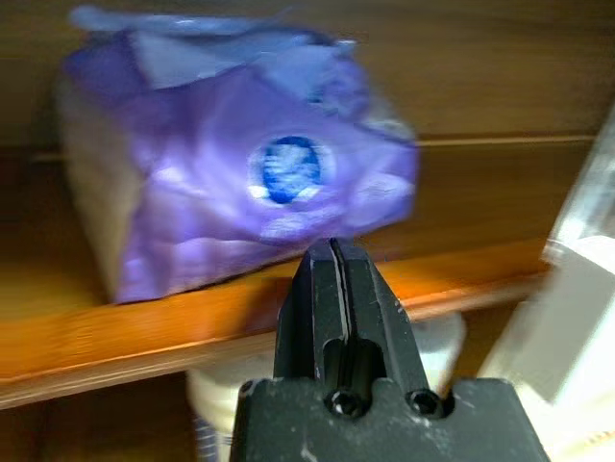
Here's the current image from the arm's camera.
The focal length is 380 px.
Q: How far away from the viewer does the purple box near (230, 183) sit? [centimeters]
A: 11.7 cm.
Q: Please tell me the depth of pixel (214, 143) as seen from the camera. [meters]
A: Close to 0.114 m.
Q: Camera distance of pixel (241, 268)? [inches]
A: Roughly 5.3 in.
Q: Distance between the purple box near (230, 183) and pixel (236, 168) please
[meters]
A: Around 0.005 m.
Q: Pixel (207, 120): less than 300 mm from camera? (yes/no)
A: Yes.
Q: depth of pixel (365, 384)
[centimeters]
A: It's about 7.3 cm away.
